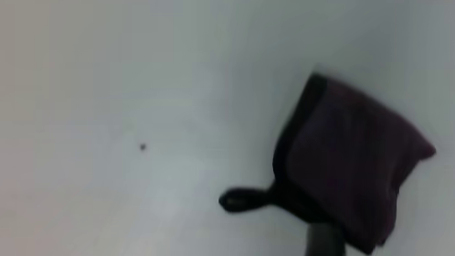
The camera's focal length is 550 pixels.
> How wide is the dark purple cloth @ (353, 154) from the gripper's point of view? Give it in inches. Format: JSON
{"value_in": 3.5}
